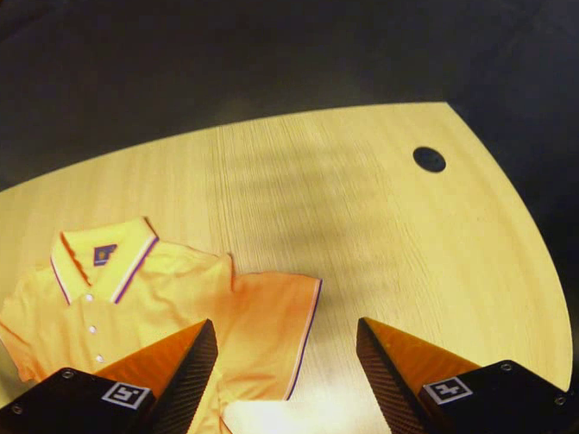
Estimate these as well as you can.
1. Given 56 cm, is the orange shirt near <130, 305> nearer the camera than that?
Yes
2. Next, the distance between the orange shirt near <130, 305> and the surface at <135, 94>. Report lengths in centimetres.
30.1
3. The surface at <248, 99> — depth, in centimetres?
36.5
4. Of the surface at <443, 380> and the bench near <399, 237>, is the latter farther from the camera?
Yes
